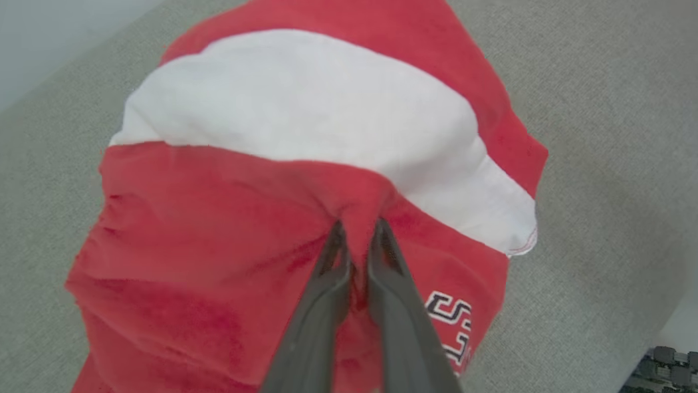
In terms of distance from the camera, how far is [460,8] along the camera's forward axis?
257mm

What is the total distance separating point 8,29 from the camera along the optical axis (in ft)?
1.080

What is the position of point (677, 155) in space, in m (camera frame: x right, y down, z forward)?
(0.242, -0.030, 0.224)

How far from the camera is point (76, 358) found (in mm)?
179

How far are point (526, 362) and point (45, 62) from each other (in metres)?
0.559

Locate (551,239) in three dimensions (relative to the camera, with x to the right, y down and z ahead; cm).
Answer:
(12.7, 2.7, 20.0)

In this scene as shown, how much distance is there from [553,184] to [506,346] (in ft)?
0.354

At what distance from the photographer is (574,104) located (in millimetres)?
229

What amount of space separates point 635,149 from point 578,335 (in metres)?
0.140

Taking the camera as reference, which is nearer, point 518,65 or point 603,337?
point 603,337

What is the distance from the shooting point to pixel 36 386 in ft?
0.576

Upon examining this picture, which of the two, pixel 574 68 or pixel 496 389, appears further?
pixel 574 68

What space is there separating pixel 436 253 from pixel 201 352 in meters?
0.090

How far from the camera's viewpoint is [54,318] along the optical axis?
188 millimetres

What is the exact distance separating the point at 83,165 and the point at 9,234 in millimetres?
64

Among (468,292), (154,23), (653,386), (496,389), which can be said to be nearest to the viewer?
(468,292)

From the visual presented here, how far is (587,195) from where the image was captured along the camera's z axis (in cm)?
21.0

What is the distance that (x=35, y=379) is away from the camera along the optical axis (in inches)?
6.97

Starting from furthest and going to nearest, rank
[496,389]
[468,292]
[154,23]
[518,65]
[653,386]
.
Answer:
[653,386], [154,23], [518,65], [496,389], [468,292]

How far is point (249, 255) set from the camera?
11.0cm

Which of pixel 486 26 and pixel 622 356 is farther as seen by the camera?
pixel 486 26

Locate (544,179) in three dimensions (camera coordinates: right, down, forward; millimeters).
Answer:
(129, -11, 210)

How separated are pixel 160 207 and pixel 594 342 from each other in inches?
9.57
